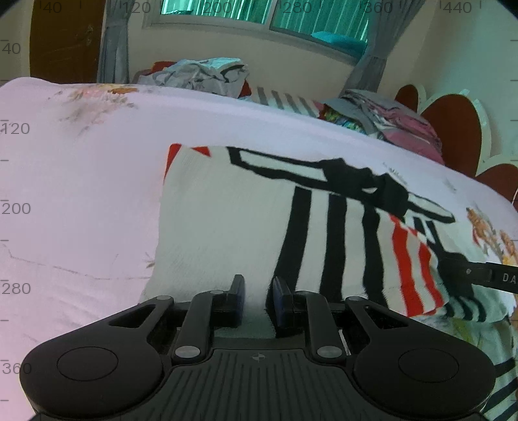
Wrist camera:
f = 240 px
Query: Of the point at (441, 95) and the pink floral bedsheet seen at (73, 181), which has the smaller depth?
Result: The pink floral bedsheet seen at (73, 181).
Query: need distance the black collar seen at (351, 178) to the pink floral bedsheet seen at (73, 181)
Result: Roughly 0.334 meters.
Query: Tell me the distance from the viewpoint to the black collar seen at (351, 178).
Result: Roughly 0.306 meters.
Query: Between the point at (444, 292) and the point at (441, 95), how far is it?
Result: Roughly 1.640 meters.
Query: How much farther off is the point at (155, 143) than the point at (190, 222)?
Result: Roughly 0.079 meters.
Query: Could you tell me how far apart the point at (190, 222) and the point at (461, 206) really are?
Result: Roughly 0.544 meters.
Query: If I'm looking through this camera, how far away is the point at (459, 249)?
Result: Roughly 0.261 meters.
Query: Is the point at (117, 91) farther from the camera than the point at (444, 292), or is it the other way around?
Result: The point at (117, 91).
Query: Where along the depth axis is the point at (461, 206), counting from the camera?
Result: Roughly 0.394 meters.
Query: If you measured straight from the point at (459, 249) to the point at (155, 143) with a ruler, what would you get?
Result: Roughly 0.438 meters.
